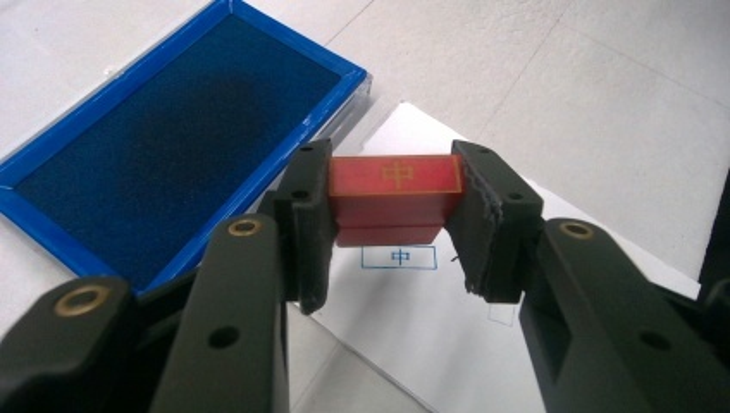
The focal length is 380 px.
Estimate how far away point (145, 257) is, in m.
0.128
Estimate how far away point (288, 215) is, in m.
0.081
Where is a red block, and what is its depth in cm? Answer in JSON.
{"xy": [396, 193], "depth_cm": 9.8}
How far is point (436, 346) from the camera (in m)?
0.136
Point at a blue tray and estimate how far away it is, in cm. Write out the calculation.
Location: (166, 154)
Edges: (57, 257), (279, 24)
Apparent size = √((279 - 57)² + (257 - 24)²) = 322 px
Physical size ≈ 13.1 cm
Depth = focal length × physical size / apparent size = 380 × 13.1 / 322 = 15.5 cm
